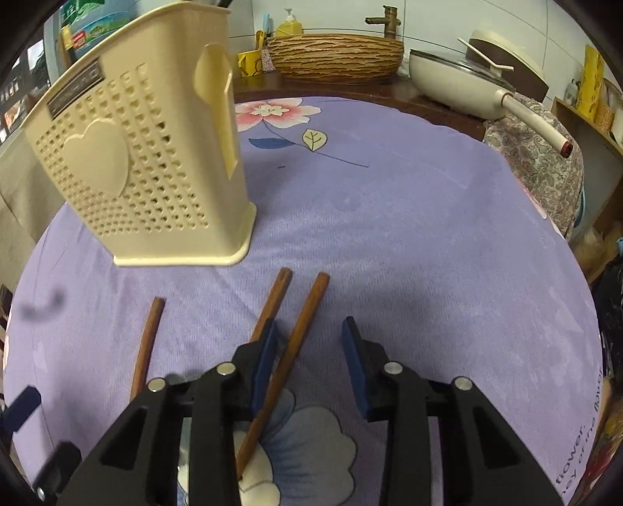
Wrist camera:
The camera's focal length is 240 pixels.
the cream utensil holder located at x=140, y=164 depth (from camera) = 87 millimeters.
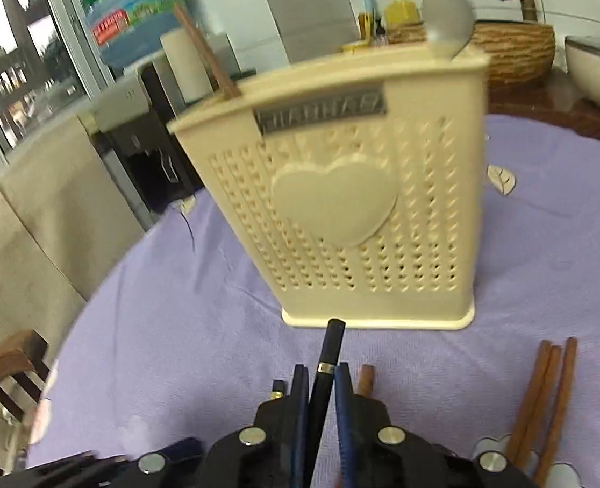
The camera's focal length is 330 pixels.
the black chopstick located at x=329, y=354 depth (from camera) = 129 millimeters.
